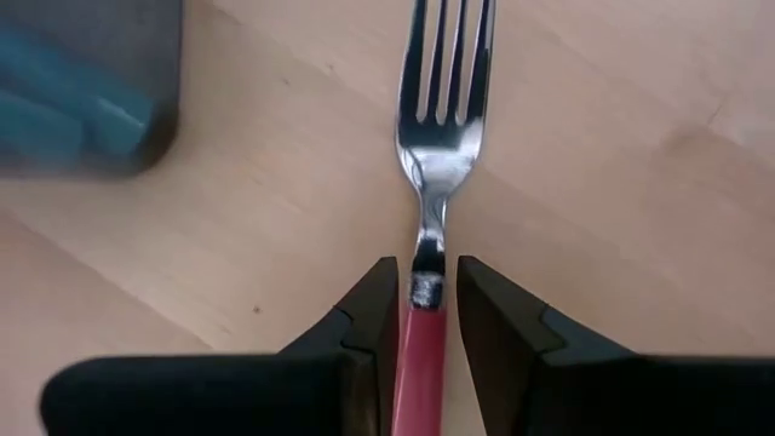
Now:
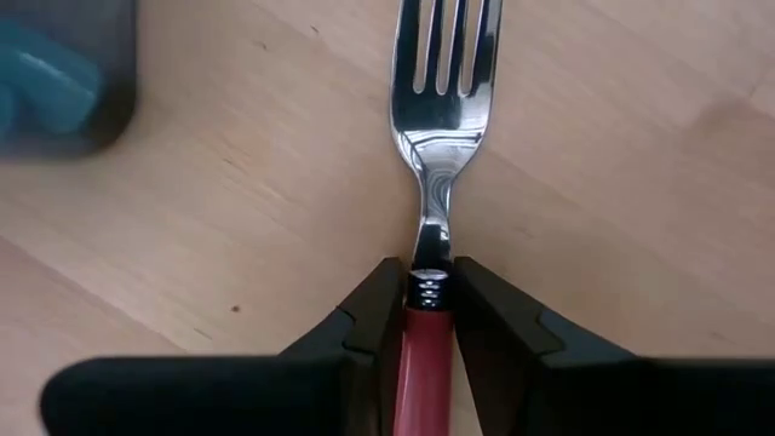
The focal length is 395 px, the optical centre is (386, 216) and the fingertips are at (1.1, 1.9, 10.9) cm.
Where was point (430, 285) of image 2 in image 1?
[426, 285]
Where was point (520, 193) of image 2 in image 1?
[510, 206]
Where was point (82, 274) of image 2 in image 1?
[123, 276]
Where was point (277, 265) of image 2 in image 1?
[292, 271]
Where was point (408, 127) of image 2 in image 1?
[412, 145]
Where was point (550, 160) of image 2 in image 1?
[536, 177]
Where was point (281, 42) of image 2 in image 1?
[301, 79]
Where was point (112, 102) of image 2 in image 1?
[159, 130]
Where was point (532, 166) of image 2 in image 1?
[520, 182]
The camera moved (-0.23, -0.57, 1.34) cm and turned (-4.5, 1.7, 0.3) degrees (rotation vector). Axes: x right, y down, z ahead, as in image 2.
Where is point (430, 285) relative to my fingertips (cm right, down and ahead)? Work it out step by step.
In image 1: (426, 285)
Lens distortion: small
Corrected for the turn = (426, 285) rotated by (4.5, -1.7, -0.3) degrees = (414, 253)
Disparity in y = 253 − 285 = -32 px
Pixels from centre = 253 − 216 = 37 px
Depth = (focal length × move down − pixels from centre × move ahead) / disparity = (395 × (-0.57) − 37 × 1.34) / (-32) = (-225.15 − 49.58) / (-32) = -274.73 / (-32) = 8.6 cm
Right of the camera = (x − centre x) × depth / focal length = (430 − 386) × 8.6 / 395 = 1.0 cm
Down from the camera = (y − centre y) × depth / focal length = (285 − 216) × 8.6 / 395 = 1.5 cm
Offset = (right, down, depth) − fingertips = (1.0, 1.5, 8.6) − (1.1, 1.9, 10.9) = (-0.1, -0.4, -2.3) cm
Is that point where the fingertips would close? maybe
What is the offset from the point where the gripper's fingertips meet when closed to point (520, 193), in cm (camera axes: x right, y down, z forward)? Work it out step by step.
In image 1: (510, 206)
Lens distortion: small
Corrected for the turn = (510, 206) rotated by (4.5, -1.7, -0.3) degrees = (498, 174)
Disparity in x = 498 − 520 = -22 px
Pixels from centre = 498 − 386 = 112 px
Depth = (focal length × move right − pixels from centre × move ahead) / disparity = (395 × (-0.23) − 112 × 1.34) / (-22) = (-90.85 − 150.08) / (-22) = -240.93 / (-22) = 11.0 cm
Right of the camera = (x − centre x) × depth / focal length = (520 − 386) × 11.0 / 395 = 3.7 cm
Down from the camera = (y − centre y) × depth / focal length = (193 − 216) × 11.0 / 395 = -0.6 cm
Offset = (right, down, depth) − fingertips = (3.7, -0.6, 11.0) − (1.1, 1.9, 10.9) = (2.6, -2.5, 0.1) cm
Is that point where the fingertips would close? no
